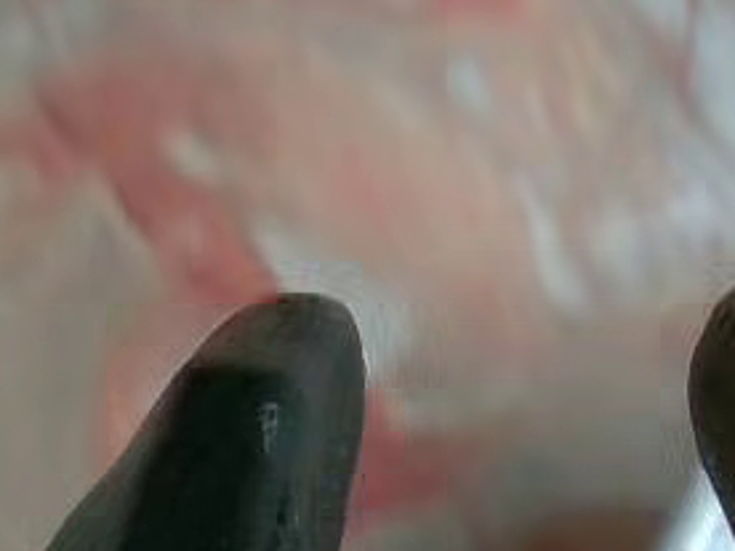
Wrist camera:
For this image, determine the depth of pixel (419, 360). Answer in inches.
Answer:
7.6 inches.
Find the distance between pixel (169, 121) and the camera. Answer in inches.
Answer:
7.6 inches.
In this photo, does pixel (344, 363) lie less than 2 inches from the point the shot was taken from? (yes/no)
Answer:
No.
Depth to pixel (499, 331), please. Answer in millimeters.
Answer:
205 millimeters.
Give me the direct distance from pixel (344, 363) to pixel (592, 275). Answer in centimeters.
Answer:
13.3 centimeters.
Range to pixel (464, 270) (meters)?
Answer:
0.208 meters.
